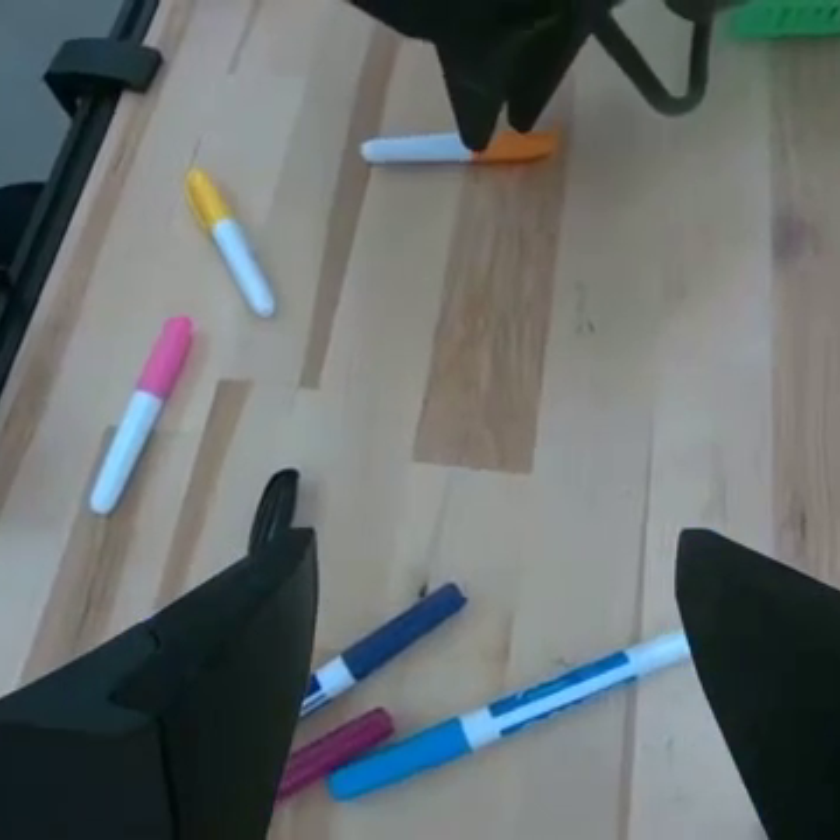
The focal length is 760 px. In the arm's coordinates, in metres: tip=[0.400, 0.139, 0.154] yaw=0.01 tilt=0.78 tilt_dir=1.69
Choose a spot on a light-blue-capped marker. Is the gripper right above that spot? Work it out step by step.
Light-blue-capped marker: at (465, 733)
Going straight down, the gripper lands at: (505, 671)
Error right in the image ≈ -0.013 m
Error up in the image ≈ -0.021 m
Image right, in the arm's axes = (cos(yaw), sin(yaw)) = (cos(0.01), sin(0.01)) = (1.000, 0.010)
Image up, in the arm's axes = (-sin(yaw), cos(yaw)) = (-0.010, 1.000)
Move = error right * image right + error up * image up = -0.013 * (1.000, 0.010) + (-0.021) * (-0.010, 1.000) = (-0.013, -0.021) m
Goal = tip + move = (0.400, 0.139) + (-0.013, -0.021) = (0.387, 0.118) m
Distance to move = sqrt((-0.013)^2 + (-0.021)^2) = 0.025 m
Lined up (within 0.02 m)? 0.025 >= 0.02, so no
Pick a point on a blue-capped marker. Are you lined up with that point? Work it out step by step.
Blue-capped marker: at (367, 654)
Going straight down, the gripper lands at: (505, 671)
Error right in the image ≈ -0.046 m
Error up in the image ≈ 0.004 m
Image right, in the arm's axes = (cos(yaw), sin(yaw)) = (cos(0.01), sin(0.01)) = (1.000, 0.010)
Image up, in the arm's axes = (-sin(yaw), cos(yaw)) = (-0.010, 1.000)
Move = error right * image right + error up * image up = -0.046 * (1.000, 0.010) + 0.004 * (-0.010, 1.000) = (-0.046, 0.004) m
Goal = tip + move = (0.400, 0.139) + (-0.046, 0.004) = (0.354, 0.143) m
Distance to move = sqrt((-0.046)^2 + 0.004^2) = 0.046 m
Lined up (within 0.02 m)? 0.046 >= 0.02, so no
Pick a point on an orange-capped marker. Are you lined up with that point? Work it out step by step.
Orange-capped marker: at (528, 148)
Going straight down, the gripper lands at: (505, 671)
Error right in the image ≈ 0.019 m
Error up in the image ≈ 0.224 m
Image right, in the arm's axes = (cos(yaw), sin(yaw)) = (cos(0.01), sin(0.01)) = (1.000, 0.010)
Image up, in the arm's axes = (-sin(yaw), cos(yaw)) = (-0.010, 1.000)
Move = error right * image right + error up * image up = 0.019 * (1.000, 0.010) + 0.224 * (-0.010, 1.000) = (0.017, 0.224) m
Goal = tip + move = (0.400, 0.139) + (0.017, 0.224) = (0.417, 0.363) m
Distance to move = sqrt(0.017^2 + 0.224^2) = 0.225 m
Lined up (within 0.02 m)? 0.225 >= 0.02, so no
